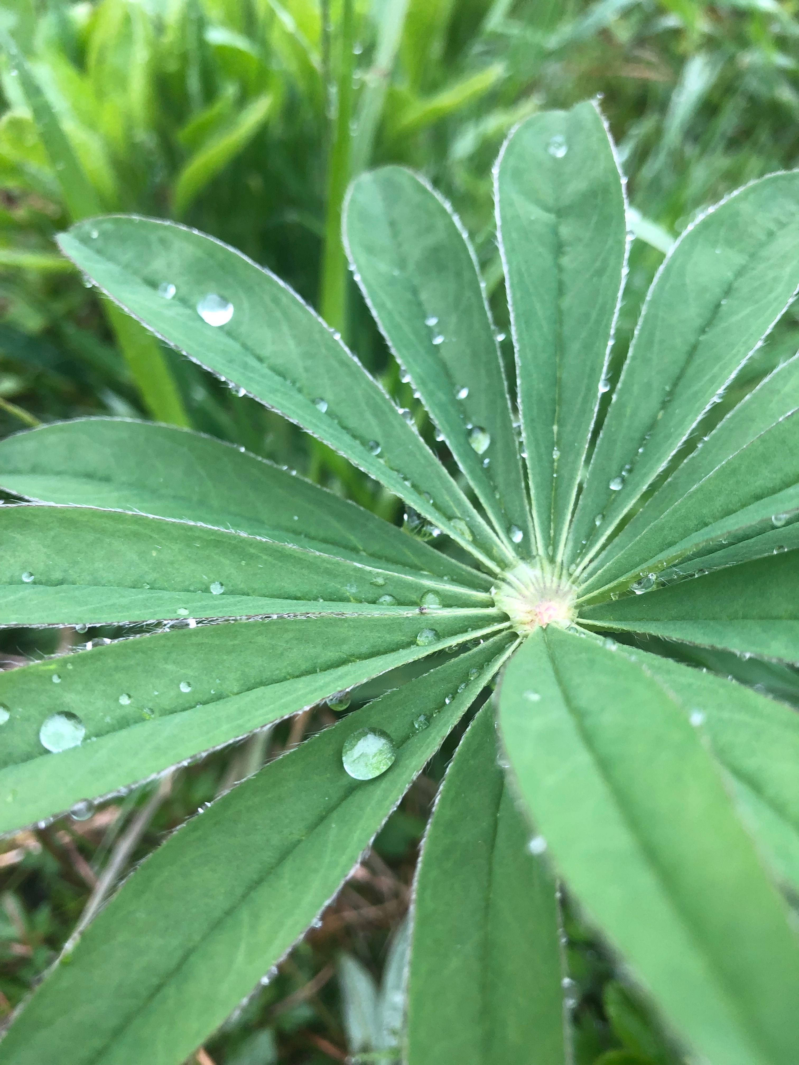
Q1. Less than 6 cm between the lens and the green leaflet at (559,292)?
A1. No.

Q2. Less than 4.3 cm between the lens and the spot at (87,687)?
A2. No.

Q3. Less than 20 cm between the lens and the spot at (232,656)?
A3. Yes.

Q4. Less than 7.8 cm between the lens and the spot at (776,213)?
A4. No.

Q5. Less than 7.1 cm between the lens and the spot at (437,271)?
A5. No.

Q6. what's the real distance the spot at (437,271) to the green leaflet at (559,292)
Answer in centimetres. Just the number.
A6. 1.5

